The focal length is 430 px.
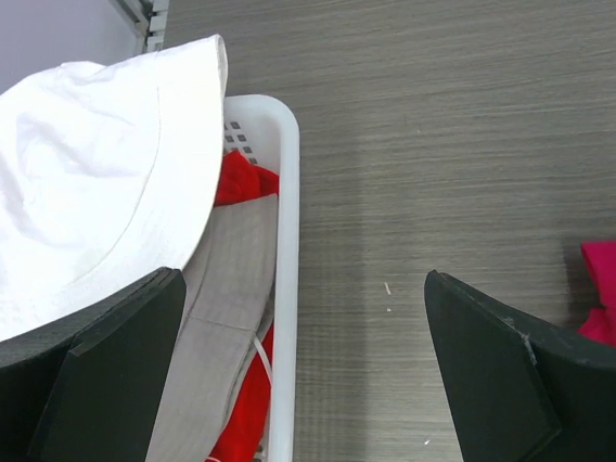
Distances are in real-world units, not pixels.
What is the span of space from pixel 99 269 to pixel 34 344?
23.1cm

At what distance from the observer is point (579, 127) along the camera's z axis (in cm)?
35.6

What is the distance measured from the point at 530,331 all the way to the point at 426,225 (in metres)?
0.28

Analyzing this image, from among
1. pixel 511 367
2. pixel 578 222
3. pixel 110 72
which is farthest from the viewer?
pixel 578 222

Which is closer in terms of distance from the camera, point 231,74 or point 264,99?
point 264,99

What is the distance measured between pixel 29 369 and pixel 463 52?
427 millimetres

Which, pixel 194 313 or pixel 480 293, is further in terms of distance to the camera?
pixel 194 313

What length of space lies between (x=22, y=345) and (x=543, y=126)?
399 millimetres

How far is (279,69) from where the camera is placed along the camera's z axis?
0.44 meters

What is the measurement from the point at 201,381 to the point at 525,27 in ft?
1.36

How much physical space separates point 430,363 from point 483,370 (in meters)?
0.25

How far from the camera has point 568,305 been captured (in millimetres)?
321

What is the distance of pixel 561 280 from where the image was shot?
32.7cm

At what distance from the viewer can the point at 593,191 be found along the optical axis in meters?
0.34

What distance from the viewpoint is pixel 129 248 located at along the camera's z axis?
29.4 cm

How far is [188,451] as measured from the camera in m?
0.29

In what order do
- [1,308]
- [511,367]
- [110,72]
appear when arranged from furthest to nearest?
[110,72] → [1,308] → [511,367]

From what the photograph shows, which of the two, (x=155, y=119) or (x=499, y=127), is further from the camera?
(x=499, y=127)

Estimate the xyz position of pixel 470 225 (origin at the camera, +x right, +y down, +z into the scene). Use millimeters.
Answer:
(136, -5, 354)

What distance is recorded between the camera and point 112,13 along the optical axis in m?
0.50

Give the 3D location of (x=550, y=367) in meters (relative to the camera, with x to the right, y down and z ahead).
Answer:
(0.043, 0.024, 0.074)

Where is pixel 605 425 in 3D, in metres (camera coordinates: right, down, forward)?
(0.043, 0.028, 0.060)

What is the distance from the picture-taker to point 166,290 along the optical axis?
0.13 m
